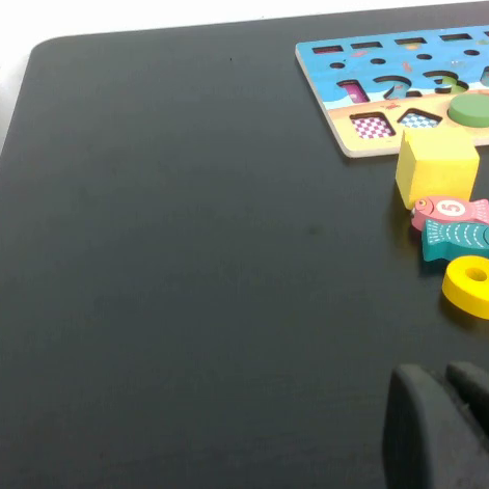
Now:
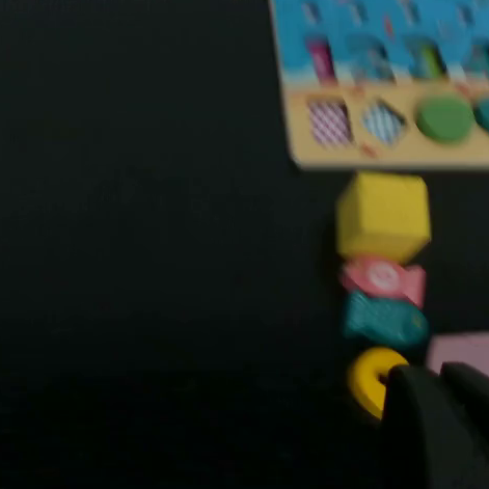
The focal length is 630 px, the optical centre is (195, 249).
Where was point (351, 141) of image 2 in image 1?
[393, 135]
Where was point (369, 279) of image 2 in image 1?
[438, 211]
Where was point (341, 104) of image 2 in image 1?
[378, 115]
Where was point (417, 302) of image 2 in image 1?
[488, 221]
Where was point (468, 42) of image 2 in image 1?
[482, 69]
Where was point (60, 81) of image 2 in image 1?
[134, 128]
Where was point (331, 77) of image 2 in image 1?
[366, 101]
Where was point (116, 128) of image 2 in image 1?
[184, 149]
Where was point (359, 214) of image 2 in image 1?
[412, 155]
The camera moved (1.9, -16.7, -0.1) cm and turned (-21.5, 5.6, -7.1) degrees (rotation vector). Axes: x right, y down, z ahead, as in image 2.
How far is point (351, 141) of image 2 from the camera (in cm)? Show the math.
Match in image 1: (393, 135)
Lens distortion: small
Corrected for the turn = (393, 135) rotated by (21.5, -5.6, 7.1) degrees = (380, -106)
Parallax in y = -106 - 141 = -247 px
Pixels from centre = -106 - 249 = -355 px
Depth = (focal length × move down - pixels from centre × move ahead) / parallax = (630 × (-16.7) - (-355) × (-0.1)) / (-247) = (-10521 - 35.5) / (-247) = -10556.5 / (-247) = 42.7 cm
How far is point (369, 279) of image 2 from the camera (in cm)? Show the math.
Match in image 1: (438, 211)
Lens distortion: small
Corrected for the turn = (438, 211) rotated by (21.5, -5.6, 7.1) degrees = (405, -8)
Parallax in y = -8 - 279 = -287 px
Pixels from centre = -8 - 249 = -257 px
Depth = (focal length × move down - pixels from centre × move ahead) / parallax = (630 × (-16.7) - (-257) × (-0.1)) / (-287) = (-10521 - 25.7) / (-287) = -10546.7 / (-287) = 36.7 cm
